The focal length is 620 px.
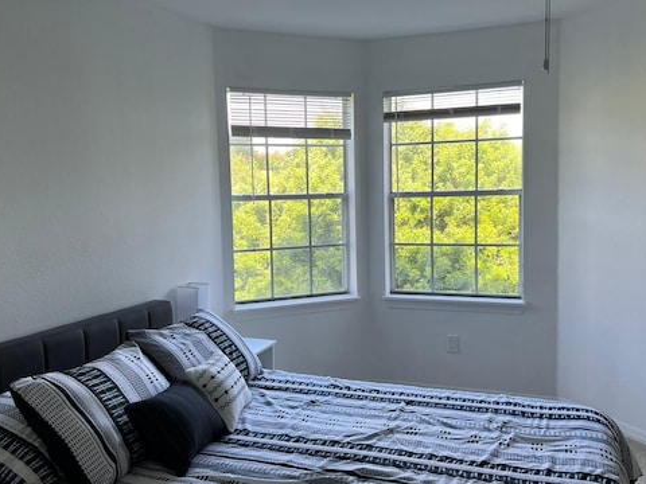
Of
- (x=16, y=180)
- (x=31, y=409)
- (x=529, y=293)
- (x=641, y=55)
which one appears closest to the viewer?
(x=31, y=409)

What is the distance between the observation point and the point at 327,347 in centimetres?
433

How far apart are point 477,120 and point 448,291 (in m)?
1.17

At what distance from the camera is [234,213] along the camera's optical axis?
157 inches

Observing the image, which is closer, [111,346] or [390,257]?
[111,346]

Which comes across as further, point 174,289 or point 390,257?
point 390,257

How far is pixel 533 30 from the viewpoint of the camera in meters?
3.92

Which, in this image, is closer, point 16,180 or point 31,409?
point 31,409

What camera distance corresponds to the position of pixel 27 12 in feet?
8.32

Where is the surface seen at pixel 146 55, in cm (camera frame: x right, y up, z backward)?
(-94, 99, -328)

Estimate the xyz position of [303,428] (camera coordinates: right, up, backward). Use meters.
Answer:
(-0.08, -0.72, -2.38)

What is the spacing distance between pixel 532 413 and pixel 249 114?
248 cm

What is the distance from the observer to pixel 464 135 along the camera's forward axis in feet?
13.6

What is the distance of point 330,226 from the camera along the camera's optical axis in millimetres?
4319

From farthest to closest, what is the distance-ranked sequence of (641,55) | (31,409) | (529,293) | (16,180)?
(529,293) > (641,55) > (16,180) > (31,409)

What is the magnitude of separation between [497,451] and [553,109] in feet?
8.31

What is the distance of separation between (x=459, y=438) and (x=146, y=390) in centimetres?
117

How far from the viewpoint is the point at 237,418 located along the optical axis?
2.43 m

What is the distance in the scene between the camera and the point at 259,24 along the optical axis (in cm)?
378

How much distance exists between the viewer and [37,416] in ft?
6.25

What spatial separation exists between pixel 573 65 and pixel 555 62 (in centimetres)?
13

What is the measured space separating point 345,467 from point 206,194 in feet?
7.13

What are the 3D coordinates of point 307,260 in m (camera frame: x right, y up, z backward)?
(-0.11, -0.13, -4.27)
